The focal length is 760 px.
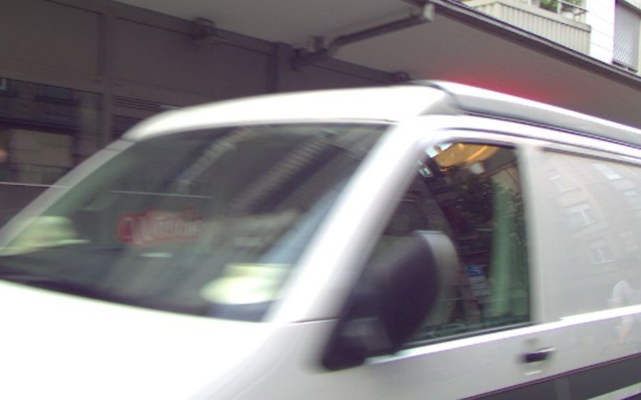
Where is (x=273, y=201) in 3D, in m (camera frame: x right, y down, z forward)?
(-0.13, 0.00, 2.06)

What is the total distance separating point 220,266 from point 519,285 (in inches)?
44.5

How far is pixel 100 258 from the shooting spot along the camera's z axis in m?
2.50

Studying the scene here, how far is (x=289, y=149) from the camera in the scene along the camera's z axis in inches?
90.2

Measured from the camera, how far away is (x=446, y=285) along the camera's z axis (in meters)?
2.73

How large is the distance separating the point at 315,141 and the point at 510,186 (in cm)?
94

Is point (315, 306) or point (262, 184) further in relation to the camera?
point (315, 306)

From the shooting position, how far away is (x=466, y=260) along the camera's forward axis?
8.97 ft

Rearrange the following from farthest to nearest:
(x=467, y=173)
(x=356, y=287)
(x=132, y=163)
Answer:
(x=132, y=163) > (x=356, y=287) > (x=467, y=173)

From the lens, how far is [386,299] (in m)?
2.92

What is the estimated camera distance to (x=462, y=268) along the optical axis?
283cm

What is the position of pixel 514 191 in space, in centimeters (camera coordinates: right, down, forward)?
(64, -2, 270)

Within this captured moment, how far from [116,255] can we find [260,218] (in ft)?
2.05

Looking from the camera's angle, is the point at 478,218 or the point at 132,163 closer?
the point at 478,218

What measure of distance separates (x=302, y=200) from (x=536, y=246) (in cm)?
92

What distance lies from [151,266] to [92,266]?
8.3 inches

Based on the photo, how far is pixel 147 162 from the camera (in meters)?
3.05

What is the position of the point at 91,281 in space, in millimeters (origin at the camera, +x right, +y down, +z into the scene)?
(-621, 213, 2008)

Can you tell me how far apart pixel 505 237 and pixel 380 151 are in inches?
34.1

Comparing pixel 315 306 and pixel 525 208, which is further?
pixel 315 306

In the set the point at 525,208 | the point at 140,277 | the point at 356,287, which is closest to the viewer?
the point at 140,277

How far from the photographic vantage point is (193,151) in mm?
3355

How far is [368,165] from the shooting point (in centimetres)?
212
